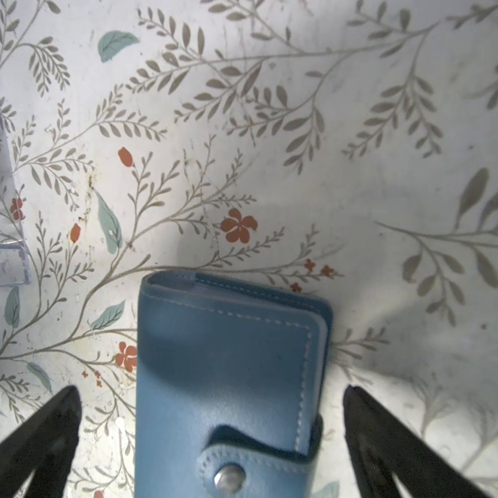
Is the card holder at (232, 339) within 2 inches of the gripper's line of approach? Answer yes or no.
Yes
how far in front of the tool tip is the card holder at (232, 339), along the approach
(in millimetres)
Around 5 millimetres
